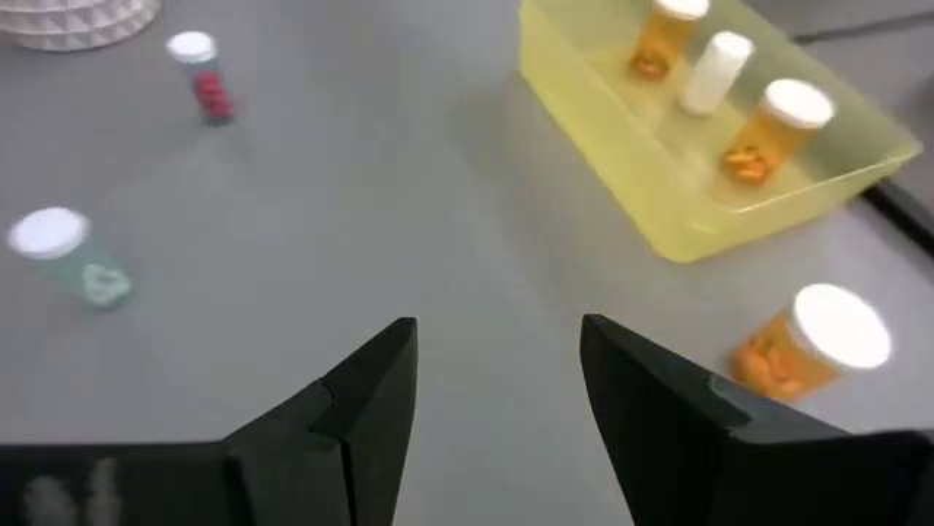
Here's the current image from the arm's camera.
Input: Along the approach direction, how far must the gripper still advance to reach the orange bottle at (810, 344)?
Output: About 9.9 centimetres
Input: If I want the fingers aimed exactly at the orange bottle at (810, 344), how do I shift them without going forward?
Output: 15.4 centimetres to the right, then 6.0 centimetres down
